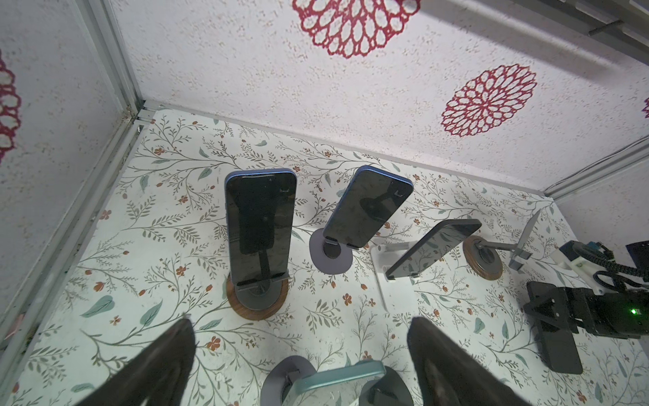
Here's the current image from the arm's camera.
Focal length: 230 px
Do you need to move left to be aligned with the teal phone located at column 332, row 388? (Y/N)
N.
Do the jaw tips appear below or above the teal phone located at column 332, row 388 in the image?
Above.
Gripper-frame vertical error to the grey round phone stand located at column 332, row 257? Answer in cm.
Down 17.7 cm.
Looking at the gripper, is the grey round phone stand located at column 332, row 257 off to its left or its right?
Right.
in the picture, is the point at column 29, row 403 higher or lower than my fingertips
Lower.
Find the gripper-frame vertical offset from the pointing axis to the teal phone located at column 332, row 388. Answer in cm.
Down 9.7 cm.
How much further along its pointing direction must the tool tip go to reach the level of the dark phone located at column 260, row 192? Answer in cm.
14.1 cm.
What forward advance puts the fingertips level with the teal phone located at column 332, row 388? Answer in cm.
2.7 cm.
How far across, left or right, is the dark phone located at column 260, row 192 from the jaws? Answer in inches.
Left 1.6 in.
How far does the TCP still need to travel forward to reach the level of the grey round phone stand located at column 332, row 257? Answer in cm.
25.8 cm.
